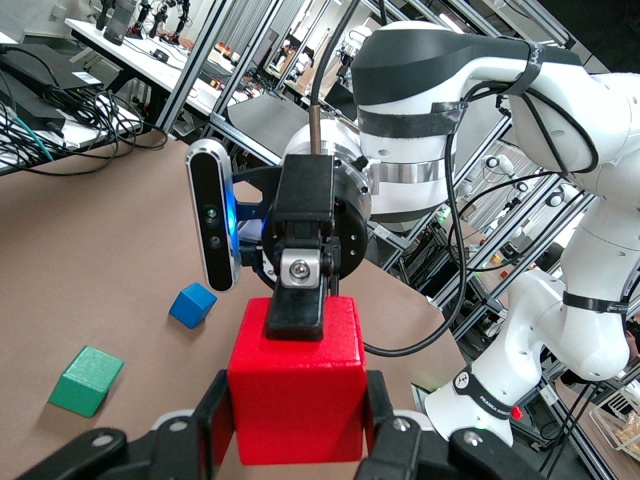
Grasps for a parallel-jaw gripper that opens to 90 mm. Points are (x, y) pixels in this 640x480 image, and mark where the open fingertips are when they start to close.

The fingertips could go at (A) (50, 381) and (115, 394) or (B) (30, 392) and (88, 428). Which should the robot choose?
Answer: A

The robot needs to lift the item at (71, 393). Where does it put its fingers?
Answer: [[57, 371], [115, 396]]

